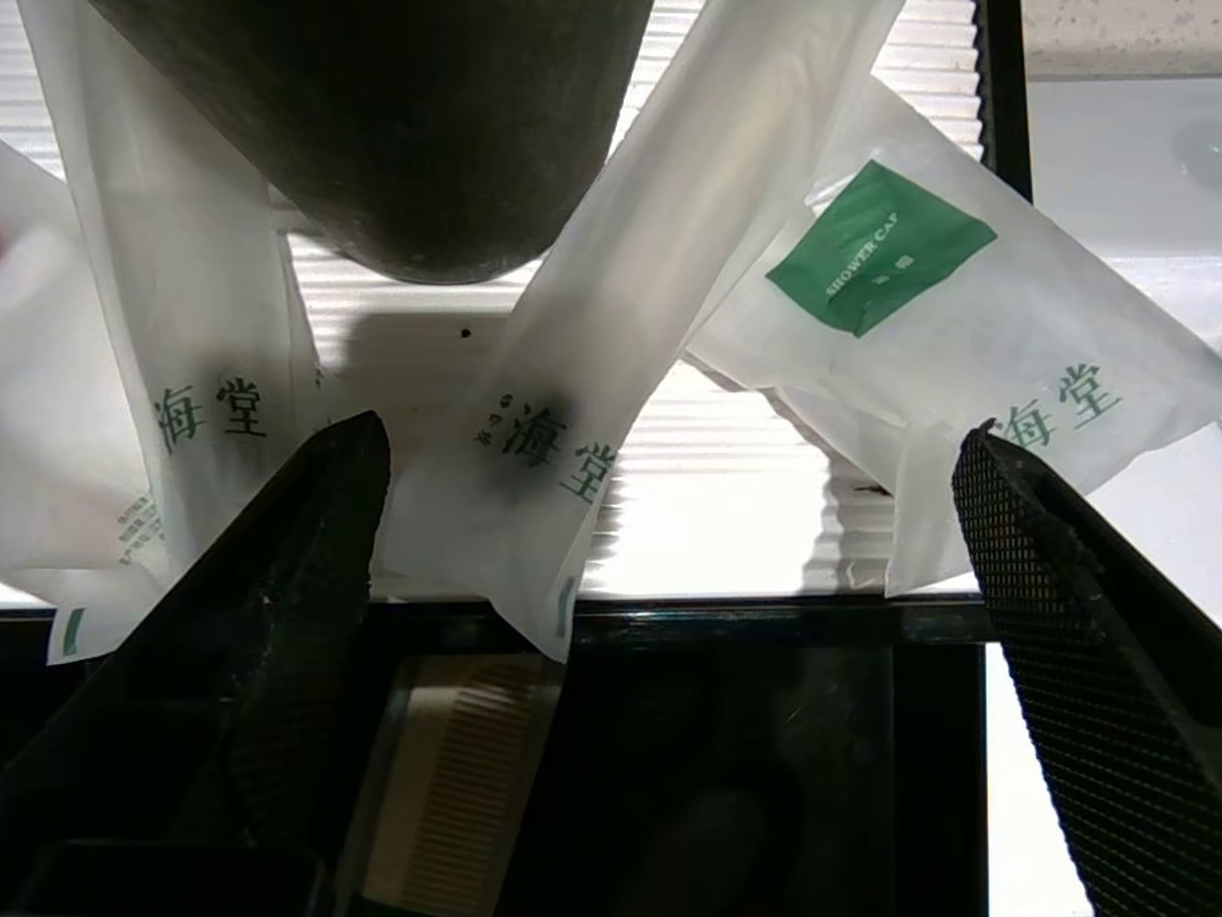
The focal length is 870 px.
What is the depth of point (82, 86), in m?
0.153
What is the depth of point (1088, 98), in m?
0.254
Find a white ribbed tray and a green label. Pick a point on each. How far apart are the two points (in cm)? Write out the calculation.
White ribbed tray: at (740, 517), depth ~ 16.2 cm
Green label: at (889, 238), depth ~ 15.1 cm
Offset across the image ~ 5.5 cm
Depth offset = 16.2 - 15.1 = 1.1 cm
Total distance = sqrt(offset across the image**2 + depth offset**2) = sqrt(5.5**2 + 1.1**2) = 5.6 cm
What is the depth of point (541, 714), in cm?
20.5
